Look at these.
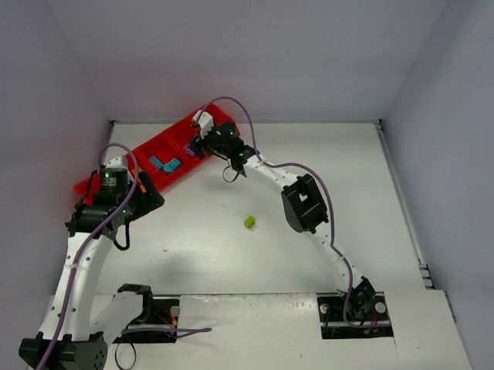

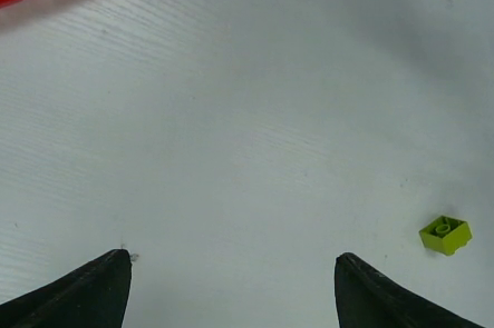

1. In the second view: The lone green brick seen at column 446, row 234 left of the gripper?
nope
